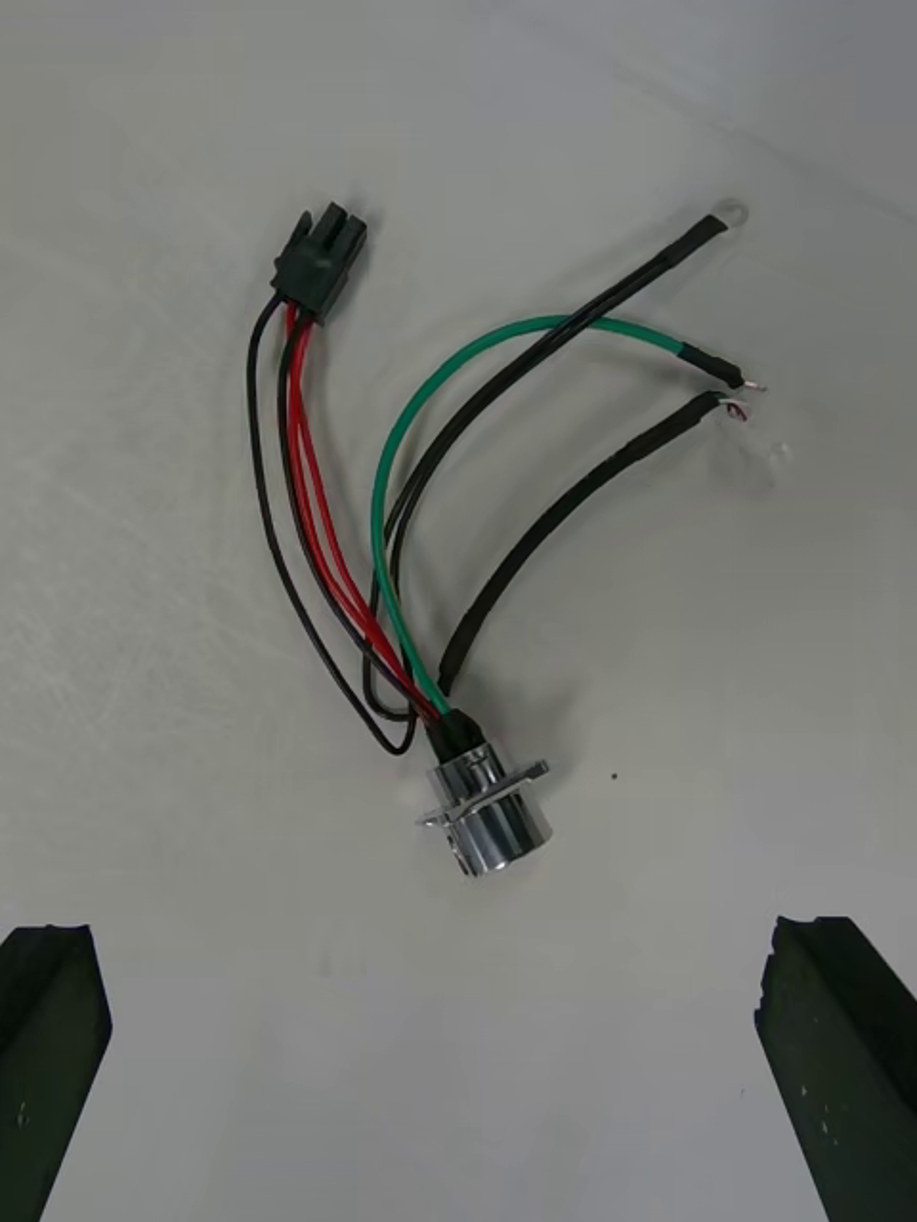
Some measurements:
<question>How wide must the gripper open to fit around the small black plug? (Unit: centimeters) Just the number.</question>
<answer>1.5</answer>
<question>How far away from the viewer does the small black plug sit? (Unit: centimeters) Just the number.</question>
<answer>17.0</answer>
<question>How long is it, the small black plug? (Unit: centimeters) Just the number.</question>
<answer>2.4</answer>
